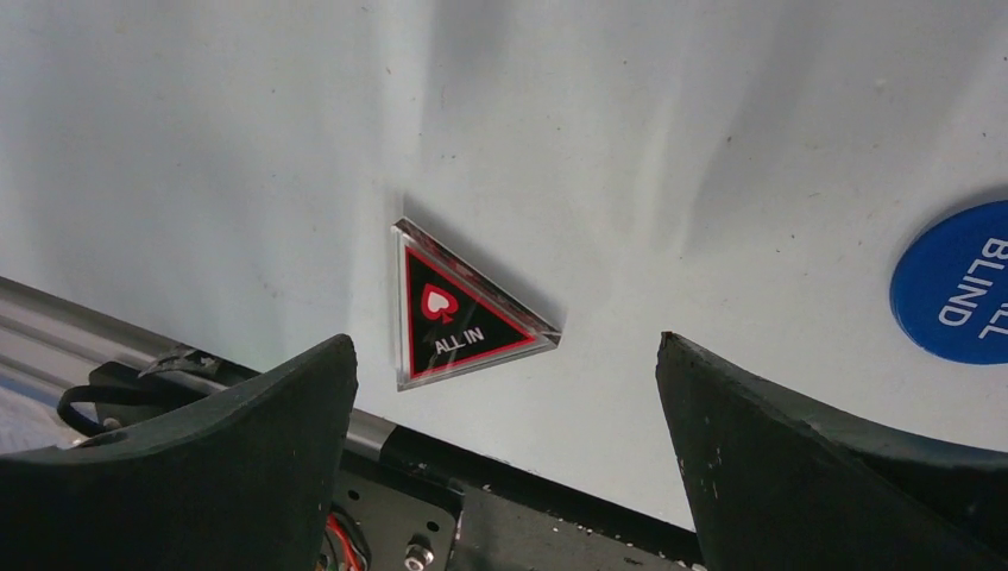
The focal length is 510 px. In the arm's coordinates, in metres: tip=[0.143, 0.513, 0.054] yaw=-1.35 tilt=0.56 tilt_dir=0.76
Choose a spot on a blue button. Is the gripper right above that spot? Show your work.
Blue button: pixel (950, 278)
Where the gripper would land: (537, 298)
Gap right in the image ~ 0.117 m
Gap up in the image ~ 0.022 m
Image right, in the arm's axes = (cos(yaw), sin(yaw)) = (cos(-1.35), sin(-1.35)) = (0.219, -0.976)
Image up, in the arm's axes = (-sin(yaw), cos(yaw)) = (0.976, 0.219)
Move = gap right * image right + gap up * image up = 0.117 * (0.219, -0.976) + 0.022 * (0.976, 0.219) = (0.047, -0.109) m
Goal = tip + move = (0.143, 0.513) + (0.047, -0.109) = (0.190, 0.404) m
Length of the move = sqrt(0.047**2 + (-0.109)**2) = 0.119 m
Lined up (within 0.02 m)? 0.119 >= 0.02, so no
